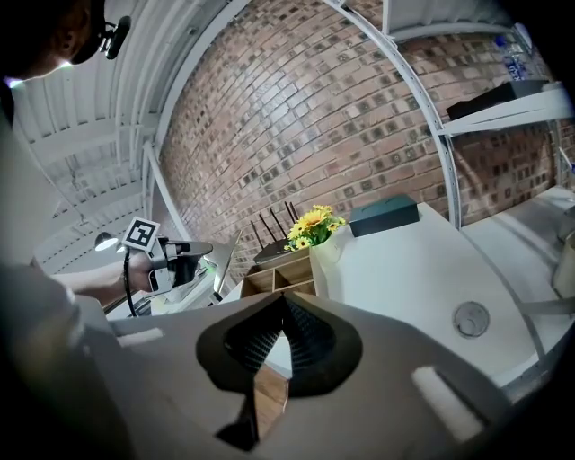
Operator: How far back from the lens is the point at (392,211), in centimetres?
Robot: 37.7 centimetres
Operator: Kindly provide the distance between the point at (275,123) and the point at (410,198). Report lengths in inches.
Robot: 26.1 inches
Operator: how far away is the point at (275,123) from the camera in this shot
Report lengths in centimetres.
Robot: 57.1 centimetres
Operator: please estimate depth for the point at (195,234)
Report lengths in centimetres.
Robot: 153.4 centimetres
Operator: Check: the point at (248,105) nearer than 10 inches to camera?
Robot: No
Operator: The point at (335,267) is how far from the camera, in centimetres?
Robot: 38.5 centimetres
